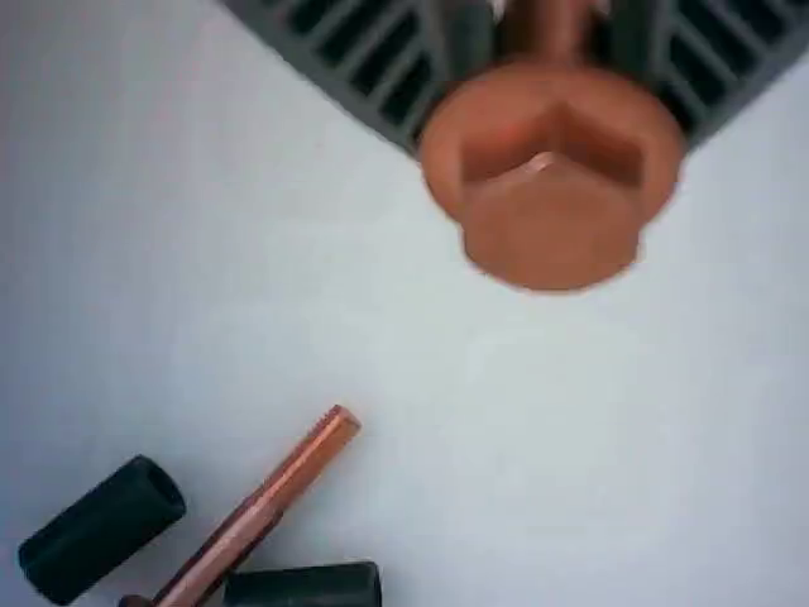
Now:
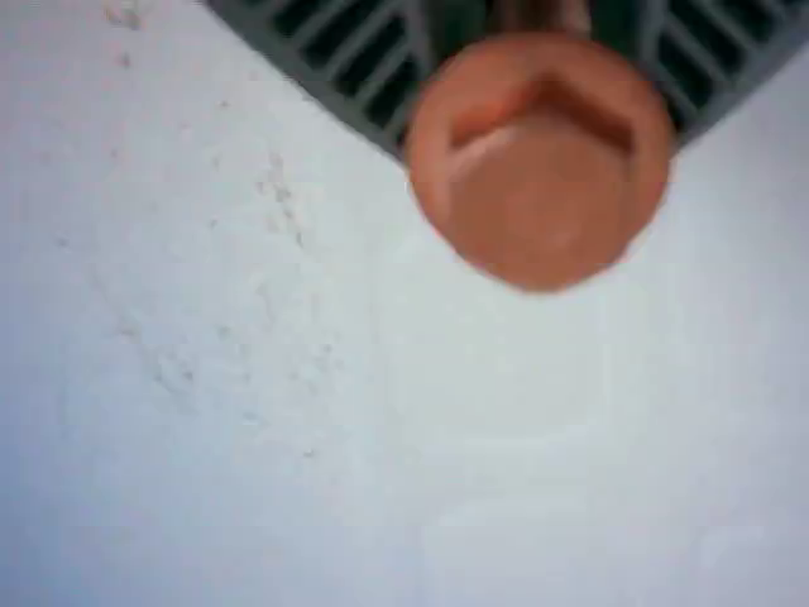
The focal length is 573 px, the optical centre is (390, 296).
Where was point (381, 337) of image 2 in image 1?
[702, 340]
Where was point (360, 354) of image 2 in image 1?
[681, 353]
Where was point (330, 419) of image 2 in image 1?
[648, 404]
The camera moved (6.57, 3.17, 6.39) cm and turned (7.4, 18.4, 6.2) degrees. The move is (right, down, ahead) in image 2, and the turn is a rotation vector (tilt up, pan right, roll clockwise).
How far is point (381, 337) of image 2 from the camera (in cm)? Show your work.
Same point in image 1: (702, 340)
Lens distortion: small
Corrected for the turn = (702, 340) rotated by (-7.4, -18.4, -6.2) degrees = (502, 385)
Disparity in x = 502 − 381 = 121 px
Pixels from centre = 502 − 390 = 112 px
Depth = (focal length × move right − pixels from centre × move ahead) / disparity = (573 × 6.57 − 112 × 6.39) / 121 = (3764.61 − 715.68) / 121 = 3048.93 / 121 = 25.2 cm
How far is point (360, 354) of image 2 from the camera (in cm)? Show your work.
Same point in image 1: (681, 353)
Lens distortion: small
Corrected for the turn = (681, 353) rotated by (-7.4, -18.4, -6.2) degrees = (487, 400)
Disparity in x = 487 − 360 = 127 px
Pixels from centre = 487 − 390 = 97 px
Depth = (focal length × move right − pixels from centre × move ahead) / disparity = (573 × 6.57 − 97 × 6.39) / 127 = (3764.61 − 619.83) / 127 = 3144.78 / 127 = 24.8 cm
